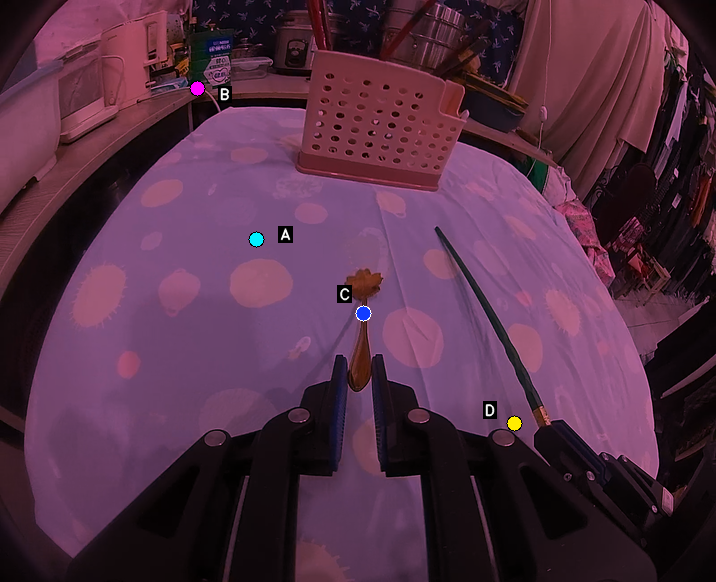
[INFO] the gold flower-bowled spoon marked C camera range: 193 millimetres
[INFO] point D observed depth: 159 millimetres
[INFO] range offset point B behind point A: 200 millimetres
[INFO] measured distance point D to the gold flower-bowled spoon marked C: 140 millimetres
